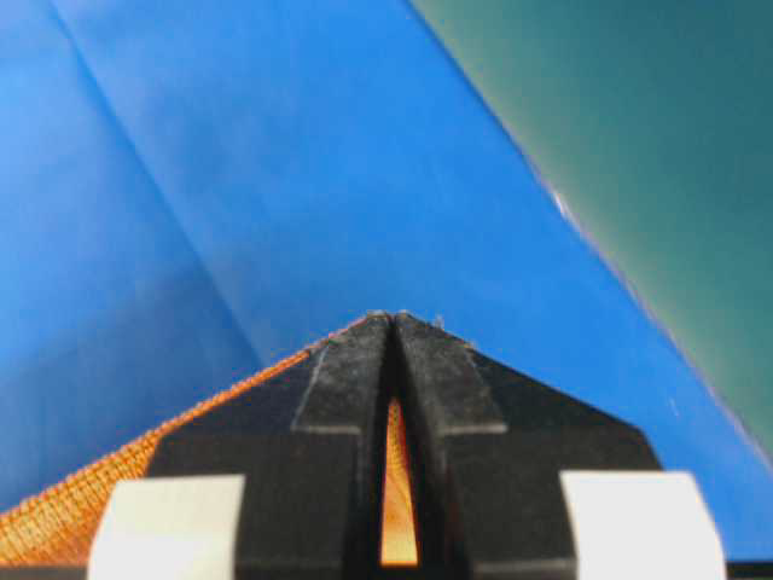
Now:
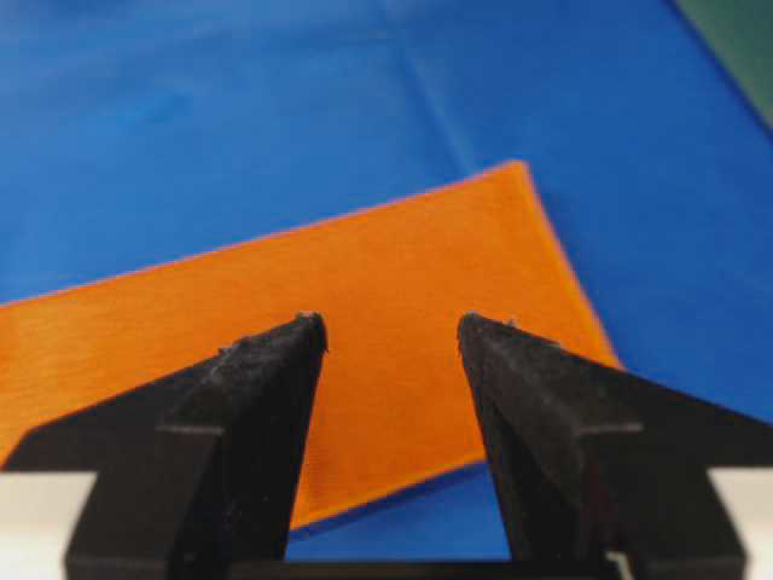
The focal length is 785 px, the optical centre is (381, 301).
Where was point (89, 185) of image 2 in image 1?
out of view
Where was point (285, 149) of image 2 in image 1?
out of view
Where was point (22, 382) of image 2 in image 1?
out of view
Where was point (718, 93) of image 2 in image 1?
[420, 64]
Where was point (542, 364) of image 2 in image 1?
on the gripper
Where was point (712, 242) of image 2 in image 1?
[423, 249]
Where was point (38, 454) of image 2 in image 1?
on the gripper
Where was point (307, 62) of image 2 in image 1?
out of view
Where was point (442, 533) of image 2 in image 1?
out of view
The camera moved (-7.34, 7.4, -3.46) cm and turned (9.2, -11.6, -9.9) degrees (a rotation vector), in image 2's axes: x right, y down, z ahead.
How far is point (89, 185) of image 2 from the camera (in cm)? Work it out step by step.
Match in image 1: out of view, so can't triangulate
Depth ≈ 44.0 cm
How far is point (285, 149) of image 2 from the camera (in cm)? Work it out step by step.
Match in image 1: out of view, so can't triangulate
Depth ≈ 44.7 cm
